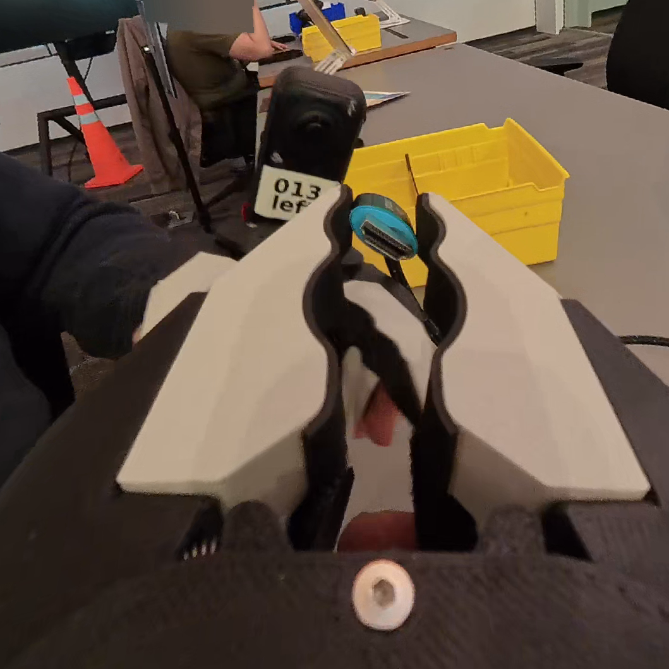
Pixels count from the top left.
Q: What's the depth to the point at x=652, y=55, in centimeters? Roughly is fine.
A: Its depth is about 105 cm.
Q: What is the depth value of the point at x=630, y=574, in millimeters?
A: I'd estimate 58 mm.
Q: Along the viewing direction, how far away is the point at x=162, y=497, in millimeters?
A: Somewhere near 69 mm.
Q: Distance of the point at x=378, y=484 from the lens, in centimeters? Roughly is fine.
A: I'd say 38 cm.
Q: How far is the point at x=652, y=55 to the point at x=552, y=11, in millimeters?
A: approx 4330 mm
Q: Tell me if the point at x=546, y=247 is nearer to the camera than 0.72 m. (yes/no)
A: yes
